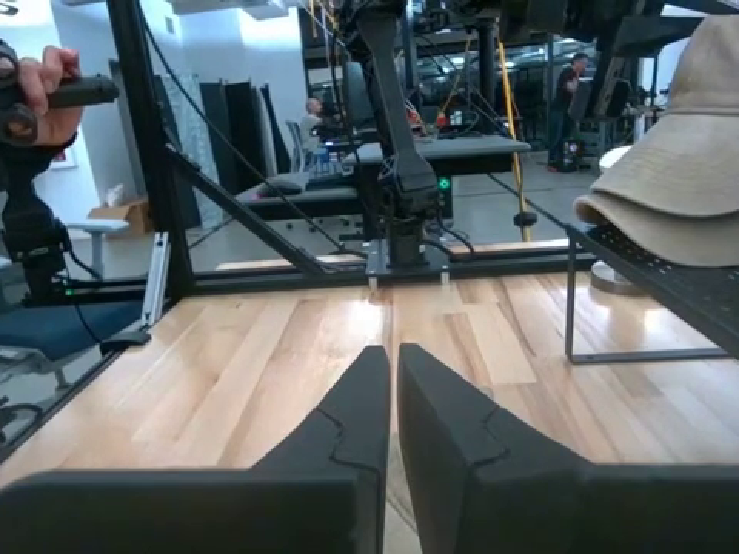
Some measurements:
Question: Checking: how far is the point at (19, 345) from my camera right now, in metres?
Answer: 1.447

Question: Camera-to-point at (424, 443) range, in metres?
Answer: 0.081

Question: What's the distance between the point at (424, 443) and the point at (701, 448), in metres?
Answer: 0.381

